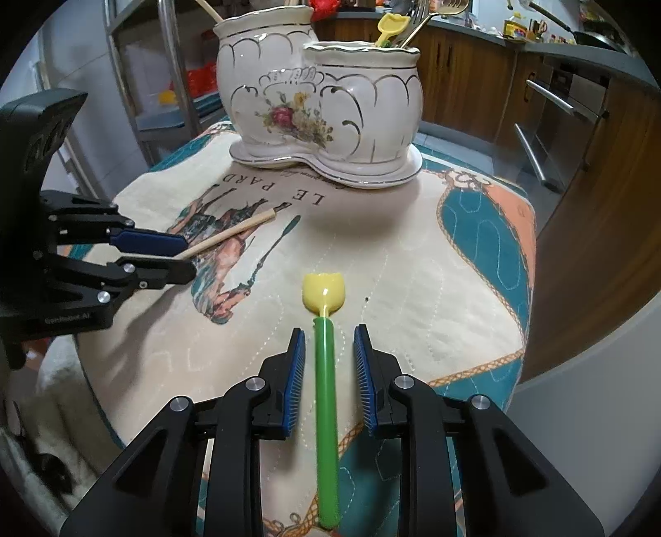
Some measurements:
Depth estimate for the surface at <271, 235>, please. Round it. Its depth is about 0.18m.
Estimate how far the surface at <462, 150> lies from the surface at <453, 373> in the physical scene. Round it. roughly 1.59m
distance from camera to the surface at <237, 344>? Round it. Approximately 0.13m.
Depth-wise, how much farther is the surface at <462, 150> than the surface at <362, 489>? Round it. My estimate is 1.19m.
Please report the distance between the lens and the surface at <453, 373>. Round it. 0.11m, roughly.
